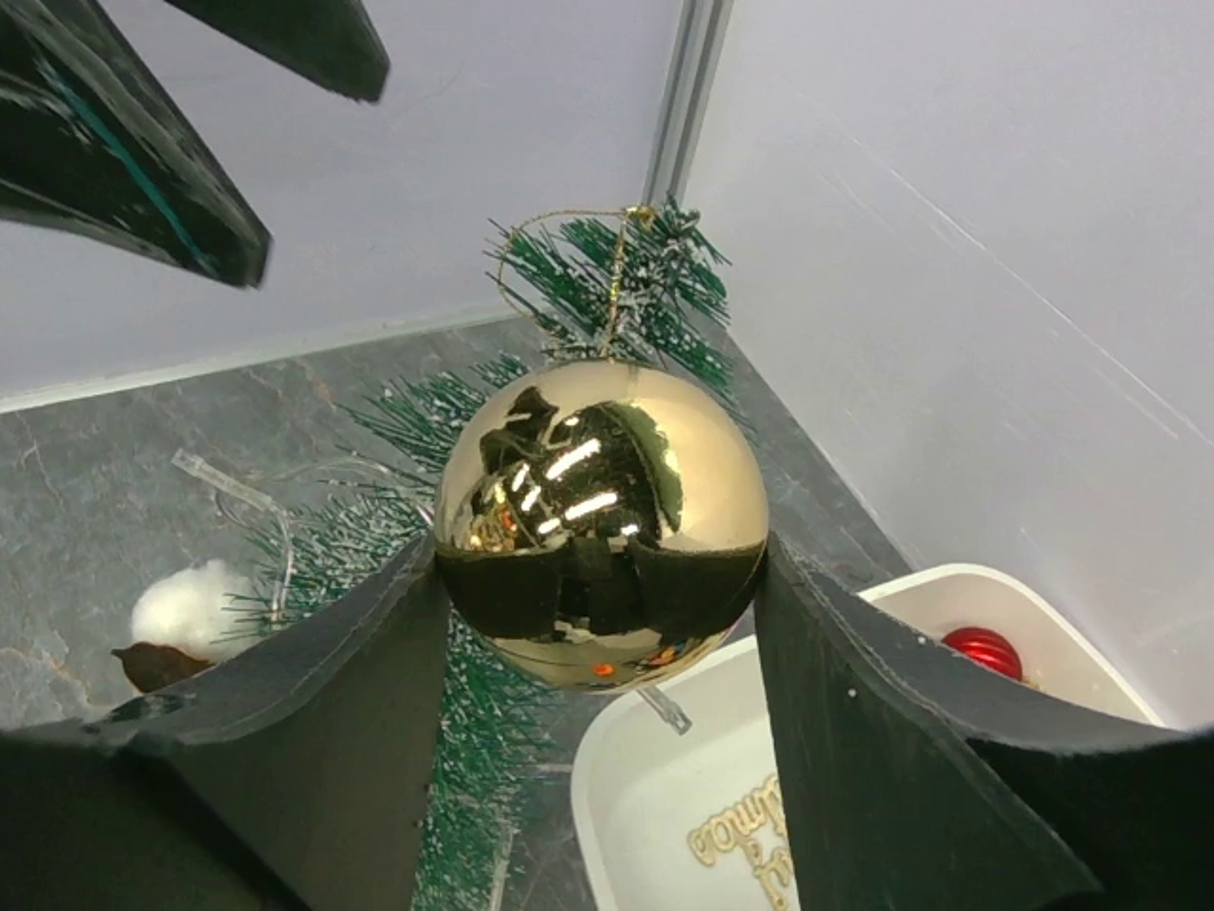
<question>Tell me if the shiny gold ball would slide into a 20 mm opening without touching the sides. (yes/no)</question>
<answer>no</answer>
<question>Let me know the depth of the shiny gold ball.</question>
<answer>124 mm</answer>
